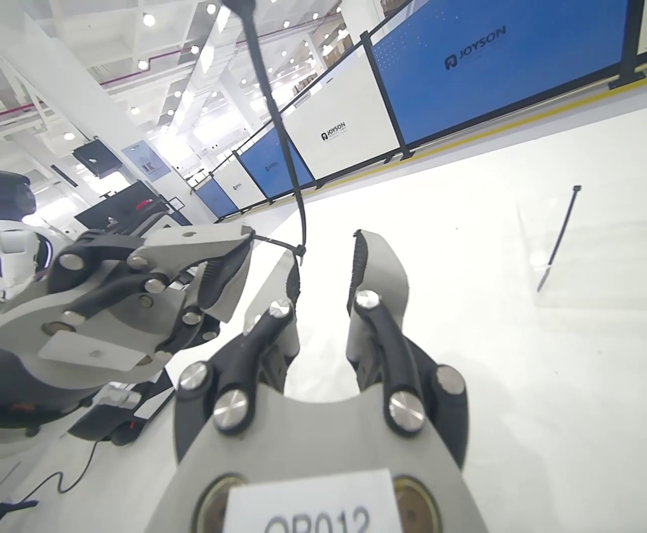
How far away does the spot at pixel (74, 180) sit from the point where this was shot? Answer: Roughly 122.2 inches.
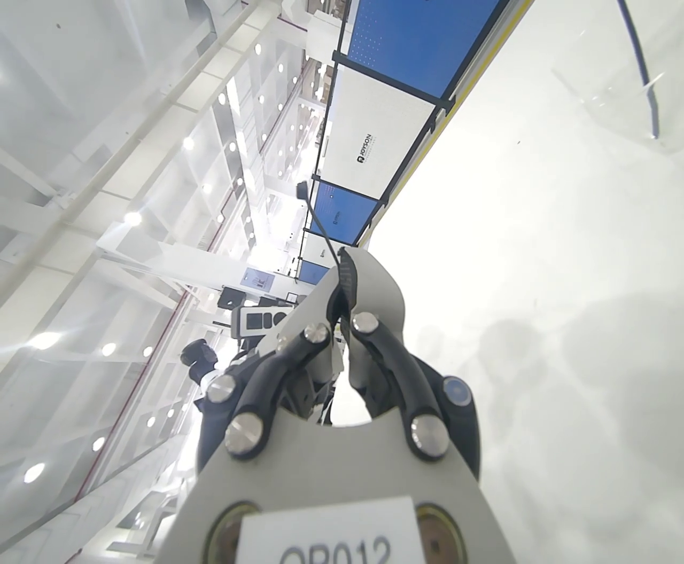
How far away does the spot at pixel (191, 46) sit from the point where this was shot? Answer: Roughly 155.3 inches.
